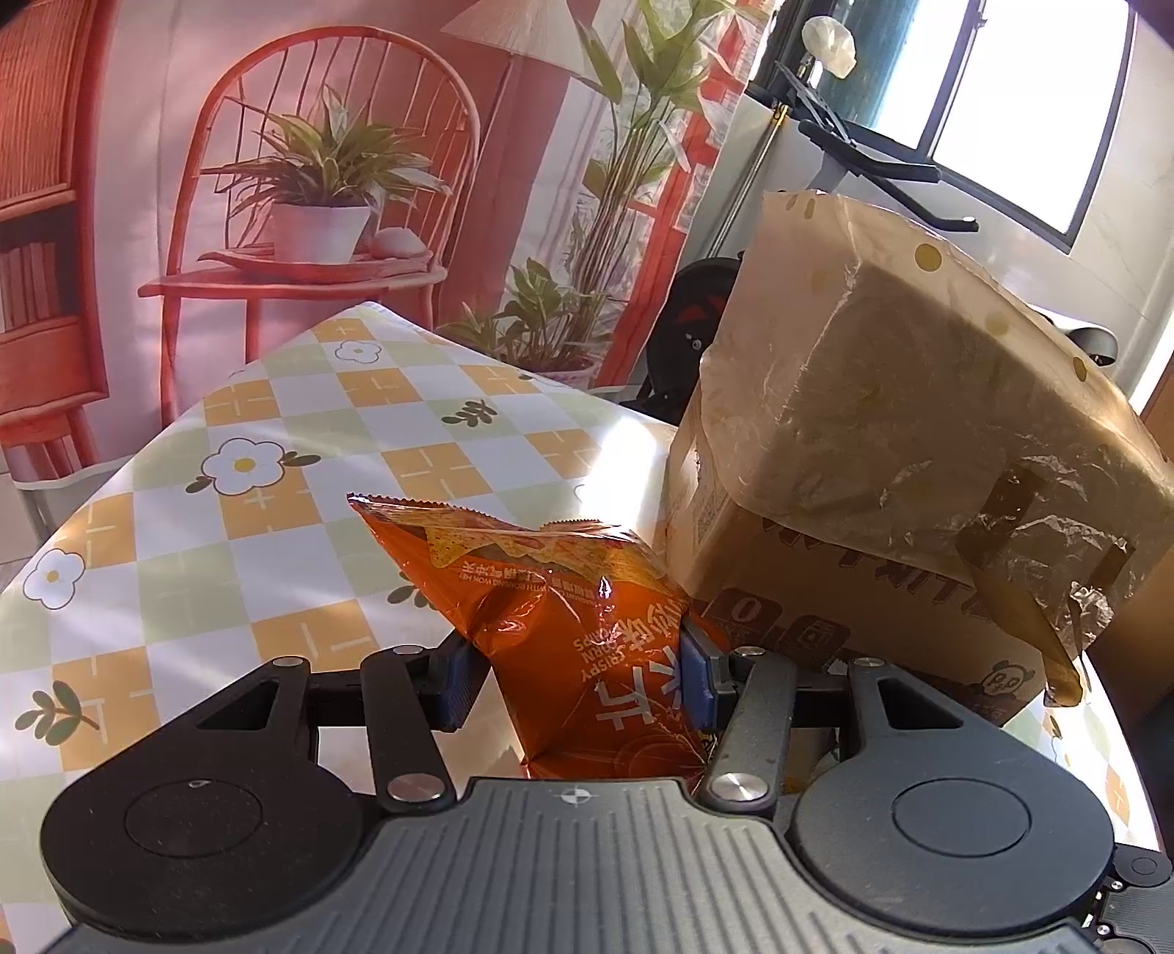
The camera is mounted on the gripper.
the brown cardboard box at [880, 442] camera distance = 195 mm
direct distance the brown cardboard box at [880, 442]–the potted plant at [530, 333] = 818 mm
